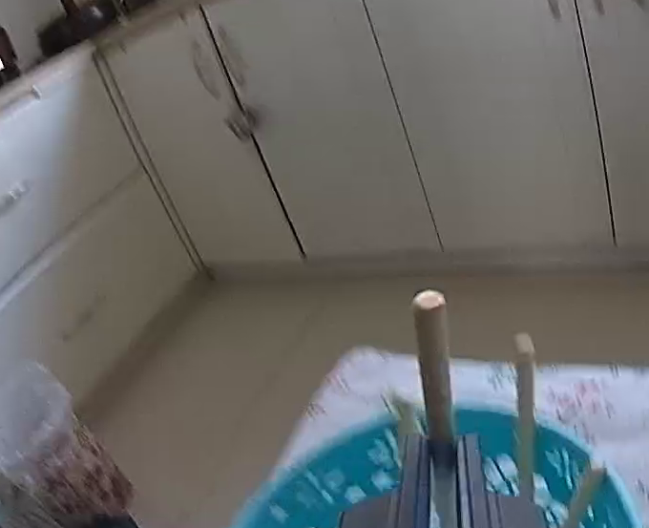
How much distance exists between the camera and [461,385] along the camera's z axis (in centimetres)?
40.7

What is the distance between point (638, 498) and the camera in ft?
0.91

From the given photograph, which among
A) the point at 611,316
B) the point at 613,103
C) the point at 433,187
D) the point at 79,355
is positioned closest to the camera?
the point at 613,103

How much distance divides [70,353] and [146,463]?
330 mm

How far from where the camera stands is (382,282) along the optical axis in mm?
1383

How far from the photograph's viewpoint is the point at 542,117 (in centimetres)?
97.4

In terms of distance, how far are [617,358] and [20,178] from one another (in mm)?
1294

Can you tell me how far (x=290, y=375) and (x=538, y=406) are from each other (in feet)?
2.96

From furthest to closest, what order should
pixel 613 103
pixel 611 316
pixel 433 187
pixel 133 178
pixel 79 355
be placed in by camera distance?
pixel 133 178
pixel 79 355
pixel 433 187
pixel 611 316
pixel 613 103

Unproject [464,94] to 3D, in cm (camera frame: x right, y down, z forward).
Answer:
(24.5, -31.3, 102.2)

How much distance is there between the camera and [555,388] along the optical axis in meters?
0.37

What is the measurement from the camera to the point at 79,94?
1.34 m

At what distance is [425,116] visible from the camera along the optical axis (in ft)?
3.56

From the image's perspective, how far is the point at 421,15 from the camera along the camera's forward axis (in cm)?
96.9

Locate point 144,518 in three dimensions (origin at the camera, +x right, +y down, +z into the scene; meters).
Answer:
(-0.369, 0.478, 1.031)

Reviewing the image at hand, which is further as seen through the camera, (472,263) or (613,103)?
(472,263)

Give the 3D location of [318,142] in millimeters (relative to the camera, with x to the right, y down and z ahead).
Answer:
(-18, -257, 1236)

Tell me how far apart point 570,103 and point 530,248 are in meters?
0.34

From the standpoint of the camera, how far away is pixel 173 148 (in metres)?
1.44

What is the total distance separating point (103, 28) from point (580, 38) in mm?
1225

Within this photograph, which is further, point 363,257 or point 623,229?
point 363,257

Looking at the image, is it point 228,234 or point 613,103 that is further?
point 228,234

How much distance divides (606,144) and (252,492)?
0.88 metres
